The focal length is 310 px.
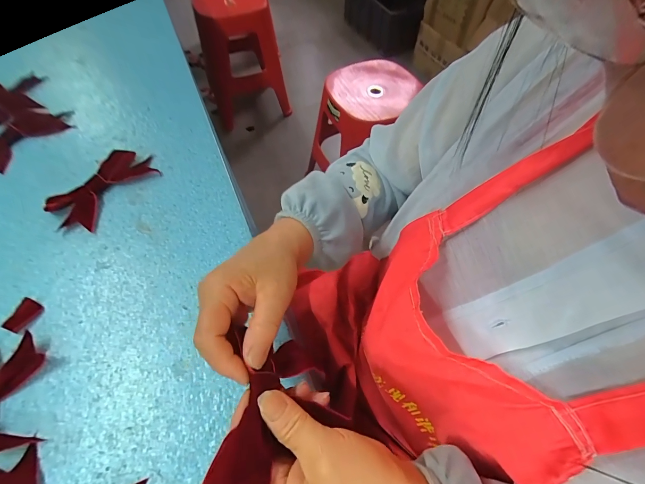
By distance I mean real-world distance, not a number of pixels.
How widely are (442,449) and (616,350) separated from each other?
138mm

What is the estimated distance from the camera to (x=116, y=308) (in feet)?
1.104

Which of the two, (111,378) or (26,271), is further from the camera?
(26,271)

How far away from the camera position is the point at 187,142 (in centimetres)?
46.7

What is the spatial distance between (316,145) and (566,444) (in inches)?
45.62

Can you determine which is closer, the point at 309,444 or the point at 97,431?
the point at 309,444

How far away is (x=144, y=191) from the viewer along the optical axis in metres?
0.419

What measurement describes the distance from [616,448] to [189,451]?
29.8cm

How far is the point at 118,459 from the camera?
0.880 ft

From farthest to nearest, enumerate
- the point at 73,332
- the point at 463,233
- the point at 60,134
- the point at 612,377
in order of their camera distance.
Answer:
the point at 60,134 → the point at 73,332 → the point at 463,233 → the point at 612,377

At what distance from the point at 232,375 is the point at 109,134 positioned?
44.8 centimetres

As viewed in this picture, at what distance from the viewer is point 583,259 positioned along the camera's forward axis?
164 millimetres

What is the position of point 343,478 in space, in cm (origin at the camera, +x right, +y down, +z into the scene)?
(1.2, 13.6, 17.9)

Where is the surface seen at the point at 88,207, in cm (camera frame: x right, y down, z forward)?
(-29.8, -4.4, 39.6)

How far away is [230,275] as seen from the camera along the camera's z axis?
0.226 m

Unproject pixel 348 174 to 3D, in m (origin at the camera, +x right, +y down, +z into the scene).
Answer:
(0.029, -0.075, 0.342)

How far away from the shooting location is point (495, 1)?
1.235 m

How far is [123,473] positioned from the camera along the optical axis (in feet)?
0.864

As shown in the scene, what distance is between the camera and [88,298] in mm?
341

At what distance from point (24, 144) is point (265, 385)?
52.1 centimetres

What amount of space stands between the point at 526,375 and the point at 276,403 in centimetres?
15.5

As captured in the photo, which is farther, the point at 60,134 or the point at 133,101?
the point at 133,101

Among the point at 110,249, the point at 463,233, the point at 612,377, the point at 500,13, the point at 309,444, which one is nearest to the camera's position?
the point at 612,377
